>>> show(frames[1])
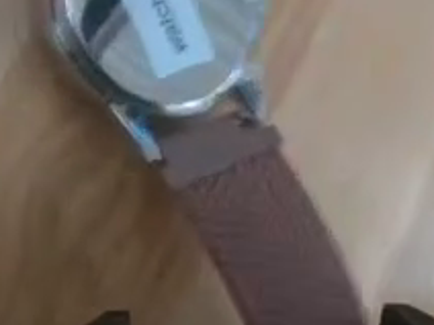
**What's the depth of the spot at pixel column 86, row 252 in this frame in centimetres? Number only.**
10.9

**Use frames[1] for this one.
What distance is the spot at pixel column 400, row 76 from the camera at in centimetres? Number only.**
14.9

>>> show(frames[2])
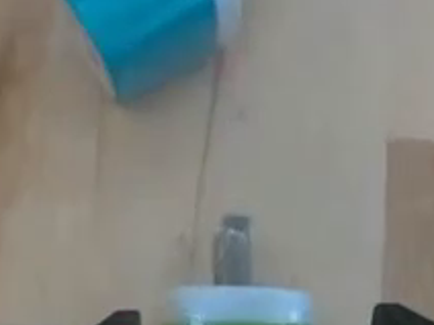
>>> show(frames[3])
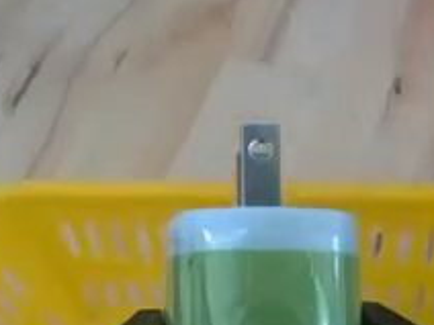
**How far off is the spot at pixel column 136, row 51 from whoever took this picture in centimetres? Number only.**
29.9

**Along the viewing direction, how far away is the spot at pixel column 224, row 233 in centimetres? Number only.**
9.1

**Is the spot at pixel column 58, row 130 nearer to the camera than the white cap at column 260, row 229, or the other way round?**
white cap at column 260, row 229

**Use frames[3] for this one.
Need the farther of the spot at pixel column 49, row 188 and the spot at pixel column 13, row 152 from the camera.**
spot at pixel column 13, row 152

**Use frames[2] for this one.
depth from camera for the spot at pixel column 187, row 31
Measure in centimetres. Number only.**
14.9

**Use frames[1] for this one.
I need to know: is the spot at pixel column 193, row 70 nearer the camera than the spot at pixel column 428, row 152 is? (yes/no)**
Yes

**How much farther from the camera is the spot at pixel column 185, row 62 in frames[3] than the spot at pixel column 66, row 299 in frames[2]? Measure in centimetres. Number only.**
14.6

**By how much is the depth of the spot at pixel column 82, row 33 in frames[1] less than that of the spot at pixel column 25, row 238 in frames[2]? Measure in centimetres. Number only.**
5.1

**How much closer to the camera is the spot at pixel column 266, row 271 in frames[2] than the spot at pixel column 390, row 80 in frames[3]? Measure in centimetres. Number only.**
12.3

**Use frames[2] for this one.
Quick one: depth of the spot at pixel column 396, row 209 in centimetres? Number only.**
15.4

